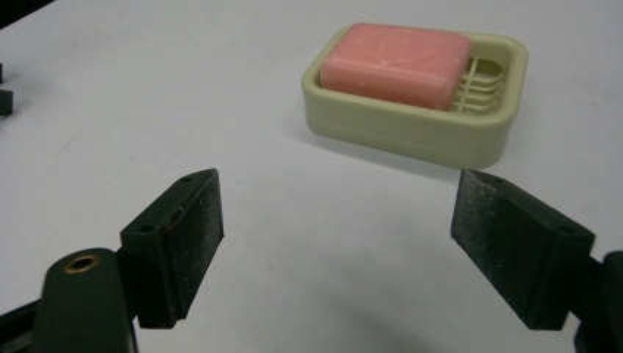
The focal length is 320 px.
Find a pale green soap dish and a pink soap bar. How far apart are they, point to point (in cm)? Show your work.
Pale green soap dish: pixel (457, 137), depth ≈ 16.5 cm
Pink soap bar: pixel (390, 62), depth ≈ 17.7 cm
Offset in the image plane ≈ 5.4 cm
Depth offset = 17.7 − 16.5 = 1.2 cm
Total distance = √(offset in the image plane² + depth offset²) = √(5.4² + 1.2²) = 5.5 cm
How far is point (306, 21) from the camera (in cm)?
31.3
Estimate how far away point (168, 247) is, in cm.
6.8
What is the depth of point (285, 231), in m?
0.173
